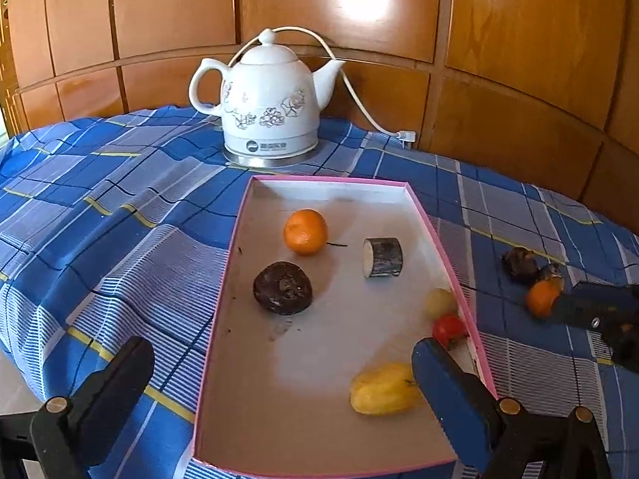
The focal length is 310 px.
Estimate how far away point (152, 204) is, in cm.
36.0
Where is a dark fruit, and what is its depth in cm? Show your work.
Position in the image: (283, 288)
Edge pixels: (266, 266), (298, 313)
Span in pixels = √((298 − 266)² + (313 − 266)²) = 57 px
True span ≈ 4.4 cm
Distance = focal length × true span ÷ span in pixels = 310 × 4.4 ÷ 57 = 23.9 cm
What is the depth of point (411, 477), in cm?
14.3
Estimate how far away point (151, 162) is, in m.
0.44
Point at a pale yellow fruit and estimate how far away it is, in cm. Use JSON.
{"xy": [441, 301], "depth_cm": 22.0}
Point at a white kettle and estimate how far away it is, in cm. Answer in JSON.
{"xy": [266, 105], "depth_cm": 38.1}
